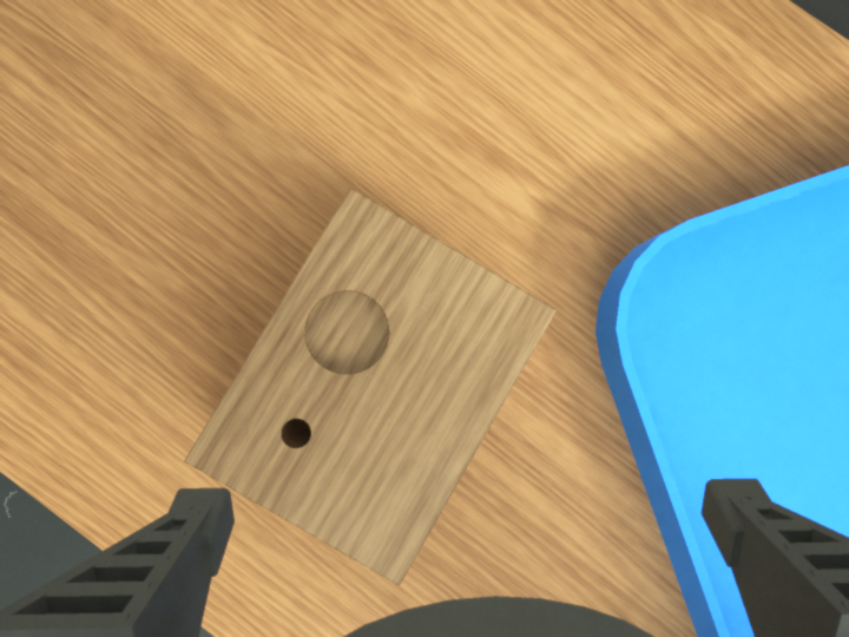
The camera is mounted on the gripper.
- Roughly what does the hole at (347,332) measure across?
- Approximately 2.4 cm
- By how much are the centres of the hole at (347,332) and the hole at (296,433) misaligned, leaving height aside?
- Approximately 3.1 cm
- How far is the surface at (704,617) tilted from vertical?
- Approximately 0 degrees
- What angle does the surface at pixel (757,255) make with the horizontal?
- Approximately 0 degrees
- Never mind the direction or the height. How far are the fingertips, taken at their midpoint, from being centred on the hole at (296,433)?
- Approximately 4.0 cm
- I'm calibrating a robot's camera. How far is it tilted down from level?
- Approximately 85 degrees
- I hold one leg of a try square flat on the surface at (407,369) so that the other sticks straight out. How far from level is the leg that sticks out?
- Approximately 90 degrees
